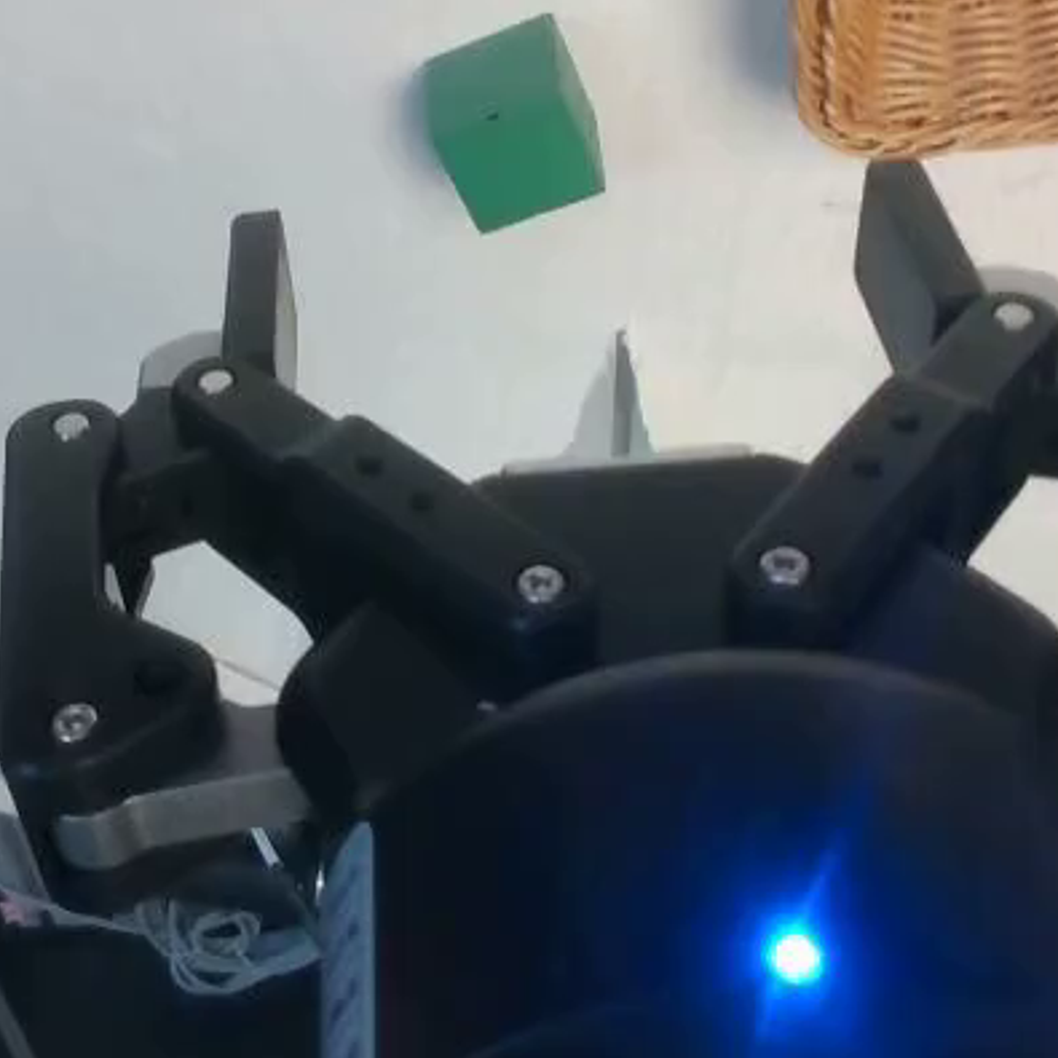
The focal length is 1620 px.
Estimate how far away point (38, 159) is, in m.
0.643
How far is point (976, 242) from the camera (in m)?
0.663
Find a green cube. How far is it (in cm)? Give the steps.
Position in the image: (512, 124)
Edges: (477, 41), (545, 213)
Size in pixels = √((545 - 477)² + (213 - 41)²) = 185 px
Physical size ≈ 6.8 cm
Distance = focal length · physical size / size in pixels = 1620 · 6.8 / 185 = 59.5 cm
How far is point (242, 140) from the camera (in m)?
0.634
